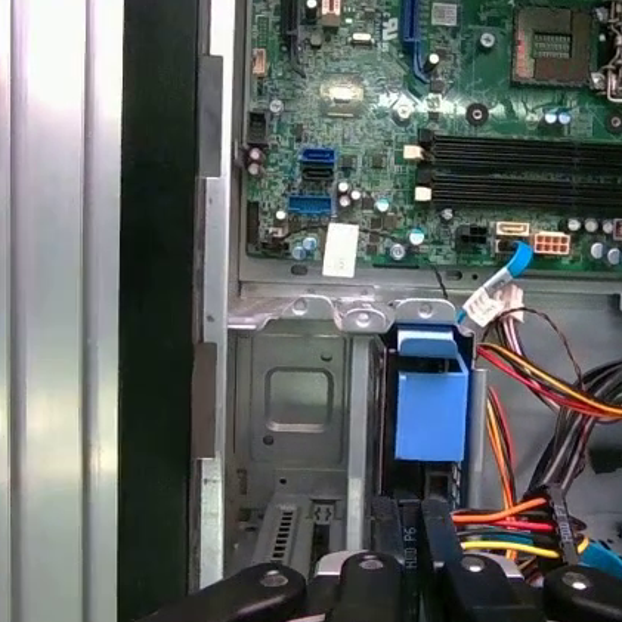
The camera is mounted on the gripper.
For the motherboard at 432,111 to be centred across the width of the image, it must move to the left.
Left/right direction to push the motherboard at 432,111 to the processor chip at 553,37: right.
